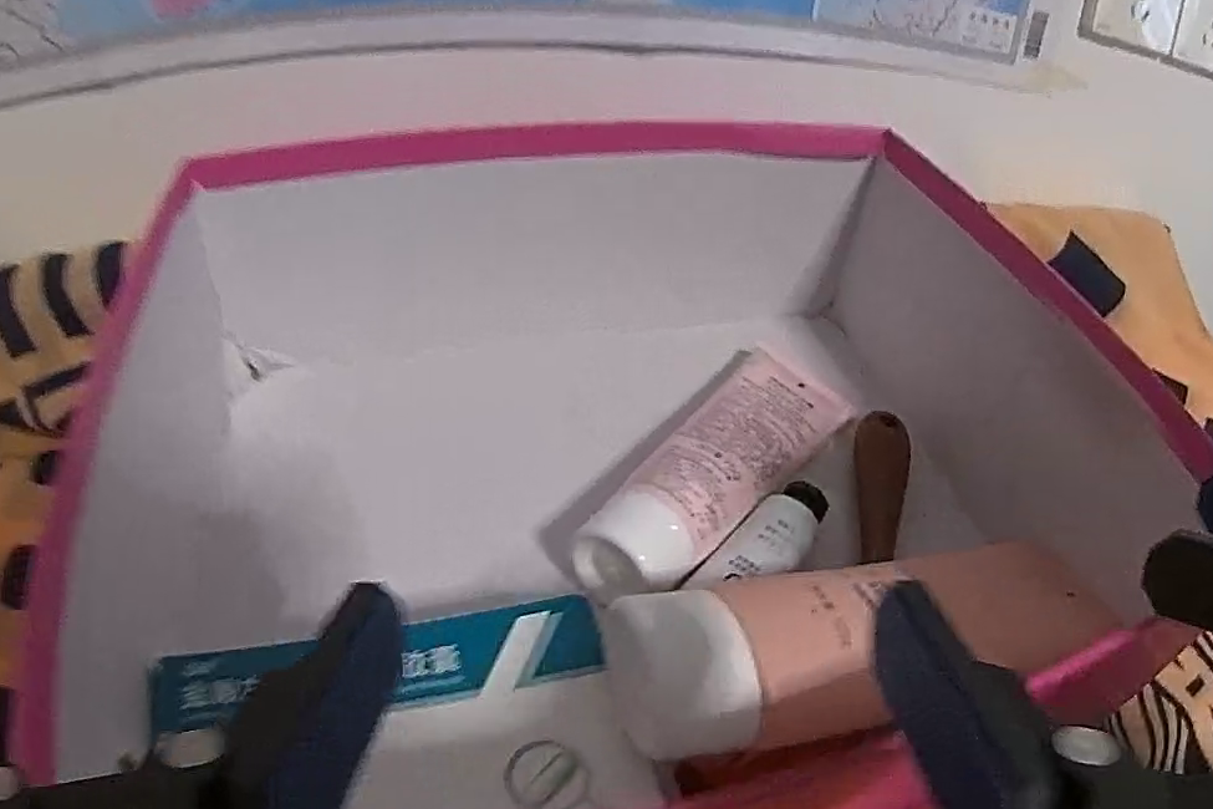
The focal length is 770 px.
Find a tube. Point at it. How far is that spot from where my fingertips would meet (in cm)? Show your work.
Where the fingertips would meet: at (636, 590), depth ≈ 13.1 cm
Tube: at (762, 421), depth ≈ 28.4 cm
Forward = object depth − fingertip depth = 28.4 − 13.1 = 15.3 cm
Right of the fingertips ≈ 4.6 cm
Down from the fingertips ≈ -2.3 cm
Distance = √(forward² + right² + down²) = √(15.3² + 4.6² + (-2.3)²) = 16.1 cm
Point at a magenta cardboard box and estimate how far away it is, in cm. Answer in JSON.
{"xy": [396, 360], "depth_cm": 31.6}
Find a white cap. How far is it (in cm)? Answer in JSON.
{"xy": [679, 657], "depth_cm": 15.5}
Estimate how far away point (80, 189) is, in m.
0.270
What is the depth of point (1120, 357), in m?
0.210
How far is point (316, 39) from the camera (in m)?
0.270
